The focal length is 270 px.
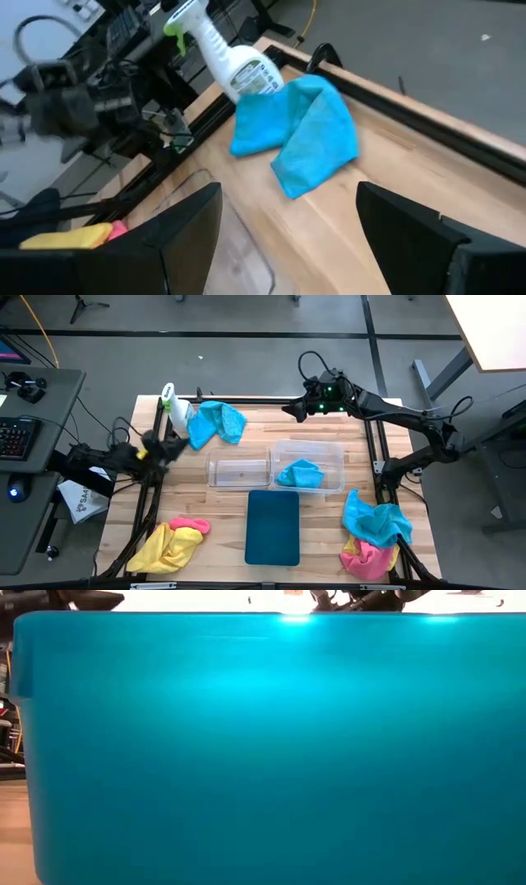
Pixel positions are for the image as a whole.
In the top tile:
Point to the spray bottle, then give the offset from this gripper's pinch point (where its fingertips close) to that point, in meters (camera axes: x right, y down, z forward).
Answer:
(226, 56), offset (-0.085, -0.184, 0.373)

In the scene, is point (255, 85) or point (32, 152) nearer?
point (255, 85)

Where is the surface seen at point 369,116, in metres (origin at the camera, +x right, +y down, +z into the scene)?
(0.168, -0.053, 0.440)

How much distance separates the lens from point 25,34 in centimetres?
210.5

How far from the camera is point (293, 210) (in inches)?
16.47

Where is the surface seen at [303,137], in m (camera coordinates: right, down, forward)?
(0.059, -0.019, 0.436)

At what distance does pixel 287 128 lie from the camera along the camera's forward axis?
1.644ft

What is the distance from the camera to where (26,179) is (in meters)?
2.875

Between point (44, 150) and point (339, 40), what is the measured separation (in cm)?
322.2

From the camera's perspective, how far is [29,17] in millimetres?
2102

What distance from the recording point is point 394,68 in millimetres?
1555

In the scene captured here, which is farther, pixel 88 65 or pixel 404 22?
pixel 404 22

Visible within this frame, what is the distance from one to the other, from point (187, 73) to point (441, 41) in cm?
216.1

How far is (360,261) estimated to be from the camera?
13.02 inches

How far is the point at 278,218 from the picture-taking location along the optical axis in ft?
1.391

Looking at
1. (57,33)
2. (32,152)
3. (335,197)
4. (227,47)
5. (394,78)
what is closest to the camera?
(335,197)

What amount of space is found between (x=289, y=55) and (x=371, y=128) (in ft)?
1.018

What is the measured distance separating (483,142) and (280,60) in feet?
1.500
